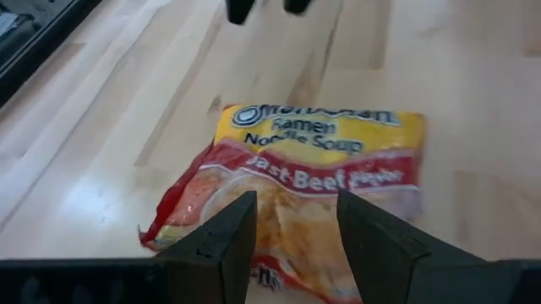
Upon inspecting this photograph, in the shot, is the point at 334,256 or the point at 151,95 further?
the point at 151,95

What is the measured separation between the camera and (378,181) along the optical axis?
0.436 ft

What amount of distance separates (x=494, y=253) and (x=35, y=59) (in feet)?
1.580

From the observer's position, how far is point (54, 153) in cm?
24.4

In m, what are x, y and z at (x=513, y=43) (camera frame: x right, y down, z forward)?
(0.167, -0.077, 0.188)

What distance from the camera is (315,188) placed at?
135 mm

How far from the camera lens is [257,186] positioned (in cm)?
13.4

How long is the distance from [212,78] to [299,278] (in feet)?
0.623

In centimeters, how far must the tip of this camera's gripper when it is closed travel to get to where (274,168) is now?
3.5

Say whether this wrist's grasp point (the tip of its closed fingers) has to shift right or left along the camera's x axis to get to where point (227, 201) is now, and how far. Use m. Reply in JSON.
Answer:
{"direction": "left", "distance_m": 0.032}

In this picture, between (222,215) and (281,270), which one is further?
(281,270)

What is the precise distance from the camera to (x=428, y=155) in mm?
161

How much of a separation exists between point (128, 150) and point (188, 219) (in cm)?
12.5

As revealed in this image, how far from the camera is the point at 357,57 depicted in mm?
217

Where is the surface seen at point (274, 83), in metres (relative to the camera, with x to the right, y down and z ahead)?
(0.001, -0.058, 0.223)

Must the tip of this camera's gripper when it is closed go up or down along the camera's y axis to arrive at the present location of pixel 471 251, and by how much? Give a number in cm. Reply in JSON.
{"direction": "down", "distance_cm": 2.8}

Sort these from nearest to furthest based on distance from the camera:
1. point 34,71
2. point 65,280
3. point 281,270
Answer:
point 65,280
point 281,270
point 34,71

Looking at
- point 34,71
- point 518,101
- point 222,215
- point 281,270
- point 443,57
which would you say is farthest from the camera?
point 34,71

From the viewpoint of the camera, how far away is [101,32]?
348 millimetres

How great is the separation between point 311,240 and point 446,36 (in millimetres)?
192

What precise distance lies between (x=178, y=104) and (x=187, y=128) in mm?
32

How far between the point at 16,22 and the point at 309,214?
346.9cm

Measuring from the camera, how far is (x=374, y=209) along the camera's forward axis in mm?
87

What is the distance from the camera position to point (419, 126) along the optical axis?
141 millimetres

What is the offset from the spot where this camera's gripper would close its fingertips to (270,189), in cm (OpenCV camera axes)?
(-1.1, -0.2, 2.3)

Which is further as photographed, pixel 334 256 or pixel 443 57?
pixel 443 57

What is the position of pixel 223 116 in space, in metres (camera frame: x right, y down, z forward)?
(-0.032, -0.025, 0.179)
